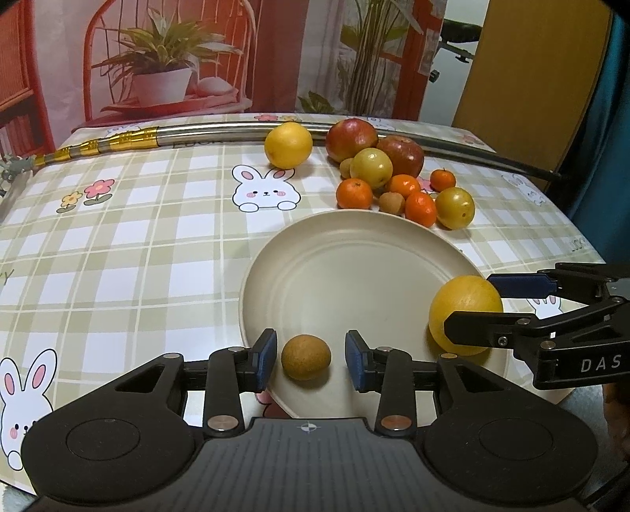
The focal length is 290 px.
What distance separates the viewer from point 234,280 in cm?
22.2

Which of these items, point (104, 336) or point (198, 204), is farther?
point (198, 204)

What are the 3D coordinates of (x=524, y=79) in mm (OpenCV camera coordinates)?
(512, -445, 449)

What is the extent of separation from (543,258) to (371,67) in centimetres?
62.8

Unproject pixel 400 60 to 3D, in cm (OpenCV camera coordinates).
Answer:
(24.6, -56.1, 62.8)

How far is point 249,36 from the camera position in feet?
1.652

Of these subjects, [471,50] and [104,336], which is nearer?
[104,336]

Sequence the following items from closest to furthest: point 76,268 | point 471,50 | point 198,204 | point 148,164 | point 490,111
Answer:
point 76,268 < point 198,204 < point 148,164 < point 490,111 < point 471,50

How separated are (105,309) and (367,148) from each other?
298 mm

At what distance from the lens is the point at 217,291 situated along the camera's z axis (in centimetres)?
21.3

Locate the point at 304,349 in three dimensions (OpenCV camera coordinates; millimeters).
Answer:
(-3, 44, 154)

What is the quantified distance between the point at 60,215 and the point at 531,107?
0.913m

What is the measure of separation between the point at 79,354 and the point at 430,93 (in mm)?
1242

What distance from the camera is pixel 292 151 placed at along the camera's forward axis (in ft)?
1.025

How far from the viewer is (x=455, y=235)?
30.0cm

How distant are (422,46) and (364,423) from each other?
89.6 centimetres

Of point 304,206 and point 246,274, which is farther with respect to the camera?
point 304,206

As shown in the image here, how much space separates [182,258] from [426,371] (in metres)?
0.206

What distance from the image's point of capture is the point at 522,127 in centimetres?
52.1

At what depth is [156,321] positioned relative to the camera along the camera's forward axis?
18.8cm

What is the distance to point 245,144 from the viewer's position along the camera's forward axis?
37.7cm

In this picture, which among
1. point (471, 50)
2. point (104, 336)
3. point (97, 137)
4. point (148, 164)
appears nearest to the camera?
point (104, 336)

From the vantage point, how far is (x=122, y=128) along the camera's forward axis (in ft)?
1.342
